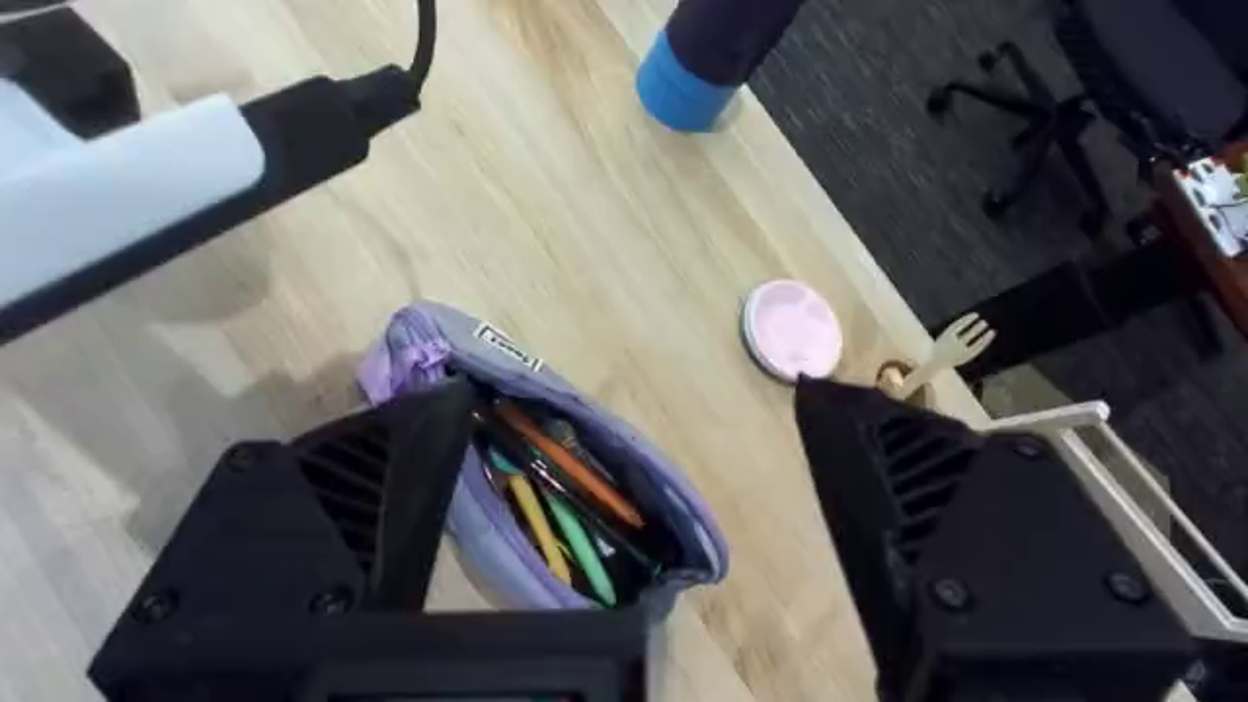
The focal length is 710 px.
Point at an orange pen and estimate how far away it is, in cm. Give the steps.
Position in the image: (574, 468)
Opposite edges: (498, 405), (642, 525)
Size in pixels = sqrt((642 - 498)^2 + (525 - 405)^2) = 187 px
Physical size: about 10.8 cm
Depth = focal length * physical size / size in pixels = 710 * 10.8 / 187 = 41.0 cm
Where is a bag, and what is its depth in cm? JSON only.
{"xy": [435, 344], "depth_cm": 33.4}
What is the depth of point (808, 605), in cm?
46.6
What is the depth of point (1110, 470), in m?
0.445
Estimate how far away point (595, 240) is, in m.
0.501
